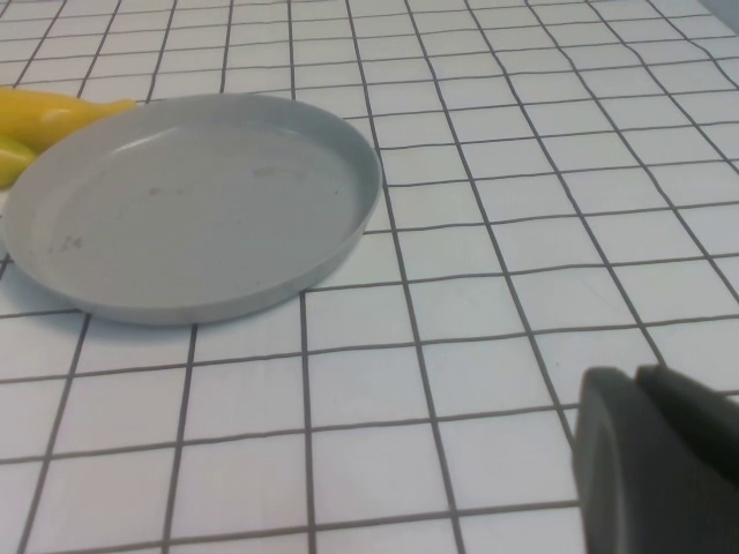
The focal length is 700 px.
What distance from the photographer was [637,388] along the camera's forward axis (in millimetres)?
107

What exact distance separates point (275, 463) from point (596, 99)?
0.332 metres

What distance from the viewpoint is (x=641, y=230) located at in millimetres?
359

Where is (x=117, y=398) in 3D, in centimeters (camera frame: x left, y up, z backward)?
(10.1, -4.3, -28.5)

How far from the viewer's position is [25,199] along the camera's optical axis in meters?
0.364

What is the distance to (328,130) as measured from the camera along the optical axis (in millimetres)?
411

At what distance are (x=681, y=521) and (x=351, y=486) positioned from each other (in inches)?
7.45

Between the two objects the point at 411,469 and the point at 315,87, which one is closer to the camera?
the point at 411,469

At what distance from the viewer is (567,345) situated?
0.302 m

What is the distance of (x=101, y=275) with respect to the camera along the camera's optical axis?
0.337 m

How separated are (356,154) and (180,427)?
191mm

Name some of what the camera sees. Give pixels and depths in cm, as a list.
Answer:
- grey plate (196, 214): 37.3 cm

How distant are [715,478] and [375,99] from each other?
0.416m

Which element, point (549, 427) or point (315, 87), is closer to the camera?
point (549, 427)

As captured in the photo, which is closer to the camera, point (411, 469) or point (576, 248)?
point (411, 469)

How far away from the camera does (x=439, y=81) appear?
0.486m

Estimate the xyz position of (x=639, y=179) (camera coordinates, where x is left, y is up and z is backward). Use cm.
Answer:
(-15.2, 6.3, -39.4)

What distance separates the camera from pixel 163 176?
399 mm
